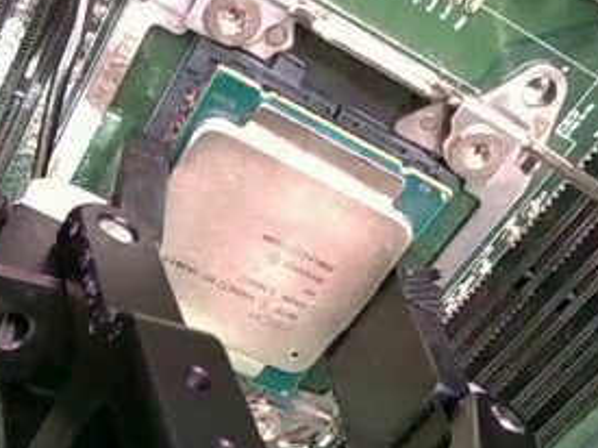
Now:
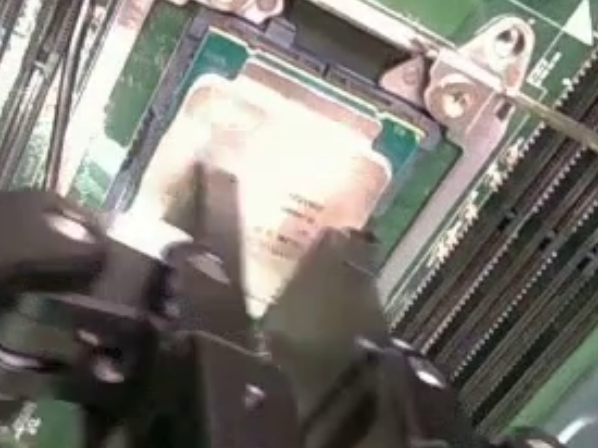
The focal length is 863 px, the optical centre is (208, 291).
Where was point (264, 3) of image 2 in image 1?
[272, 37]
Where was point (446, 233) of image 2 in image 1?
[458, 288]
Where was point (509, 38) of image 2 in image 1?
[540, 86]
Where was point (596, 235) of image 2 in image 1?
out of view
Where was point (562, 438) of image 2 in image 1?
out of view
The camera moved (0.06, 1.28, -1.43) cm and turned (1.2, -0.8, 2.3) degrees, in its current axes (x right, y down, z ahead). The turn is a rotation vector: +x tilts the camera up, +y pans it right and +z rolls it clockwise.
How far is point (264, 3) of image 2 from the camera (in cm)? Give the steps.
Same point in image 1: (272, 37)
Lens distortion: small
Corrected for the turn = (272, 37) rotated by (-1.2, 0.8, -2.3) degrees = (274, 54)
Parallax in y = 54 - 3 = 51 px
Pixels from centre = 54 - 291 = -237 px
Depth = (focal length * move down - pixels from centre * move ahead) / parallax = (863 * 1.28 - (-237) * (-1.43)) / 51 = (1104.64 - 338.91) / 51 = 765.73 / 51 = 15.0 cm
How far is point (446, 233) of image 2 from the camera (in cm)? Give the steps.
Same point in image 1: (458, 288)
Lens distortion: small
Corrected for the turn = (458, 288) rotated by (-1.2, 0.8, -2.3) degrees = (471, 296)
Parallax in y = 296 - 233 = 63 px
Pixels from centre = 296 - 291 = 5 px
Depth = (focal length * move down - pixels from centre * move ahead) / parallax = (863 * 1.28 - 5 * (-1.43)) / 63 = (1104.64 - (-7.15)) / 63 = 1111.79 / 63 = 17.6 cm
